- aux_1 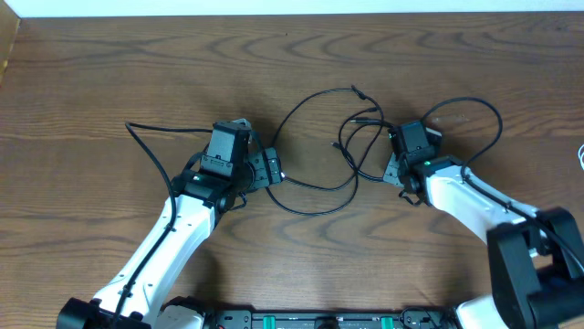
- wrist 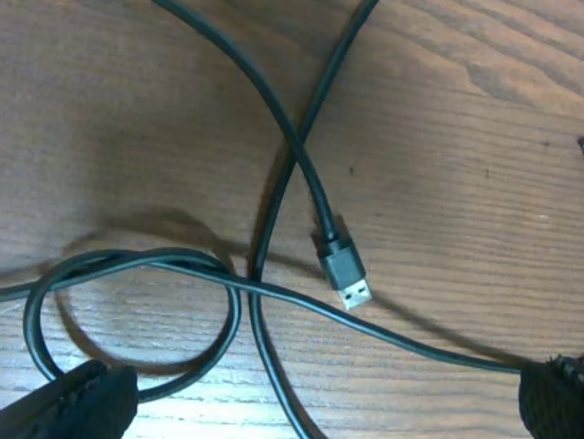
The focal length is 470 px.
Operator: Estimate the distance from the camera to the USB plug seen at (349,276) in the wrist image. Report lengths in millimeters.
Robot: 189 millimetres
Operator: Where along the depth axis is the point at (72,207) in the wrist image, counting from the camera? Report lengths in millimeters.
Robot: 172 millimetres
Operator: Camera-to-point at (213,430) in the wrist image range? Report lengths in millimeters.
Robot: 182 millimetres
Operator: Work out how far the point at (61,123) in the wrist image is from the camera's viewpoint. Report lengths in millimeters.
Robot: 172 millimetres
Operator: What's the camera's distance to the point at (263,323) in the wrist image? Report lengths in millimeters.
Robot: 187 millimetres
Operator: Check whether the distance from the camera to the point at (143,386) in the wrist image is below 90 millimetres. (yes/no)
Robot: no
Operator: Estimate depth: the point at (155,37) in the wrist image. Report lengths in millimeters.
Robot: 180 millimetres
